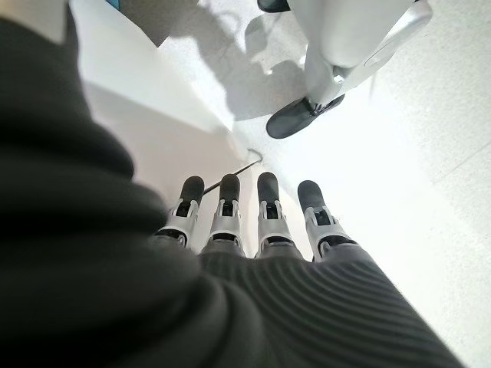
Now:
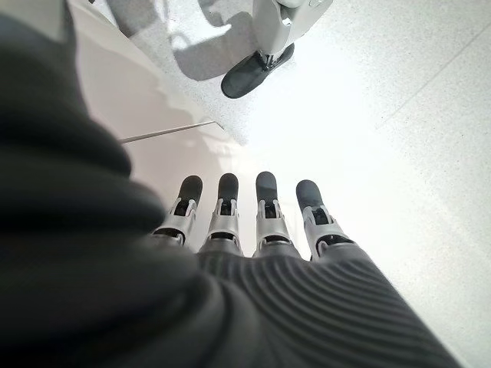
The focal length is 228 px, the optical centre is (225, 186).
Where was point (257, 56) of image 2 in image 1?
[305, 102]
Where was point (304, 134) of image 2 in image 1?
[350, 181]
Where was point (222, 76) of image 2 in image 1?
[268, 116]
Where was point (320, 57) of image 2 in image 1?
[372, 106]
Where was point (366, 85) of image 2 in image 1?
[423, 136]
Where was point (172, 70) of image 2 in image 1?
[220, 109]
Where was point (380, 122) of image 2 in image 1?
[438, 176]
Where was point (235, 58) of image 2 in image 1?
[282, 102]
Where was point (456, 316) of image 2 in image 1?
out of view
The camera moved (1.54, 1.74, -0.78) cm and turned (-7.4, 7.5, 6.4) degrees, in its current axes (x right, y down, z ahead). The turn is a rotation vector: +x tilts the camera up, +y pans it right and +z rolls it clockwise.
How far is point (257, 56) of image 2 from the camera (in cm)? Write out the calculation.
Same point in image 1: (305, 102)
Lens distortion: small
Without the rotation = (305, 102) rotated by (7.4, -7.5, -6.4) degrees = (265, 63)
Parallax in x = 265 − 257 = 8 px, too small to triangulate
Estimated depth ≈ 49.3 cm
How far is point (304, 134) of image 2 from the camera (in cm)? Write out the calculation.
Same point in image 1: (350, 181)
Lens distortion: small
Without the rotation = (350, 181) rotated by (7.4, -7.5, -6.4) degrees = (312, 141)
Parallax in x = 312 − 304 = 8 px, too small to triangulate
Estimated depth ≈ 54.9 cm
